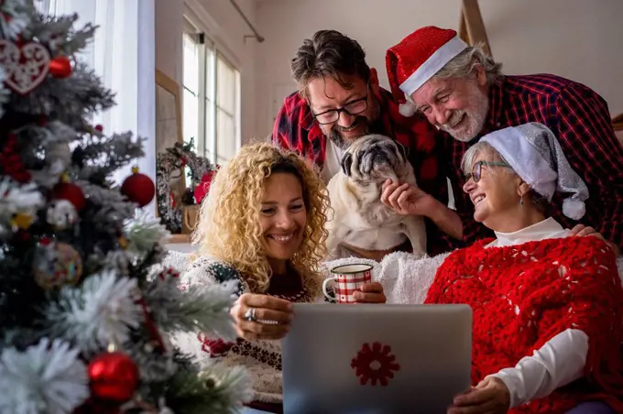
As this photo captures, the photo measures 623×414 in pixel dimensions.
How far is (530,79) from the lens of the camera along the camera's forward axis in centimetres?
218

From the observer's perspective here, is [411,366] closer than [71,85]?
No

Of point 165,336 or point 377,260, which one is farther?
point 377,260

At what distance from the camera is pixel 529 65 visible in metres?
5.09

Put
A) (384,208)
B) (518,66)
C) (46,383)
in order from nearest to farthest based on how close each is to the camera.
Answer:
(46,383), (384,208), (518,66)

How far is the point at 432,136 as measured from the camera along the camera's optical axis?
2.30 m

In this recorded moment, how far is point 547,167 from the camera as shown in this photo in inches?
67.1

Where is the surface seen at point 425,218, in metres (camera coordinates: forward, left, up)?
(2.29, -0.41, -0.04)

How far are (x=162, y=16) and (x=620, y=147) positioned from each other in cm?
227

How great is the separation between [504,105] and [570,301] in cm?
92

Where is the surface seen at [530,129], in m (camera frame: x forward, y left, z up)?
(1.79, -0.61, 0.22)

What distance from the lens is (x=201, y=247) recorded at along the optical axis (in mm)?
1716

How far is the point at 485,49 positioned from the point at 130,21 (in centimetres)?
269

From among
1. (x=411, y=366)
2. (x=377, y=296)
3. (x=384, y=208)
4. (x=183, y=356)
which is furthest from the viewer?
(x=384, y=208)

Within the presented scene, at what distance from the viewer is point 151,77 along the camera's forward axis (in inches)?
103

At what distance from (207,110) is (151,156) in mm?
1873

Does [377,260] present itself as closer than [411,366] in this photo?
No

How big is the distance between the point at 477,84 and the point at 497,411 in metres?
1.24

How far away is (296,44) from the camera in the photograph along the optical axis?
17.4ft

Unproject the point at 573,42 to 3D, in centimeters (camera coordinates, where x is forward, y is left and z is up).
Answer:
(504, -205, 129)

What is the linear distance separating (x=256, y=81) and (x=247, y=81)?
0.20 meters

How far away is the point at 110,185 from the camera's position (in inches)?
33.1

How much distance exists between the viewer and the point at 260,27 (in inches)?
211
